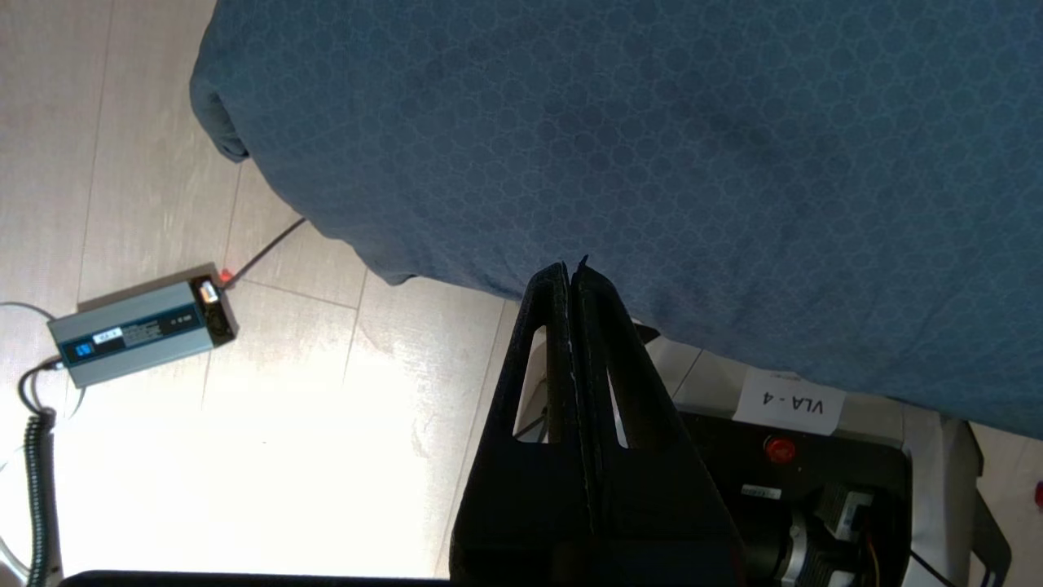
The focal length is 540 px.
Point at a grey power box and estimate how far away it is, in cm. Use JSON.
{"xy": [165, 324], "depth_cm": 71.7}
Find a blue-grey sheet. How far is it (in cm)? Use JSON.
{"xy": [776, 152], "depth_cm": 16.7}
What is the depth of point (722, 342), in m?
0.264
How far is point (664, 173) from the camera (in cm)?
17.8
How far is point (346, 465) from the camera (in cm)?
78.6
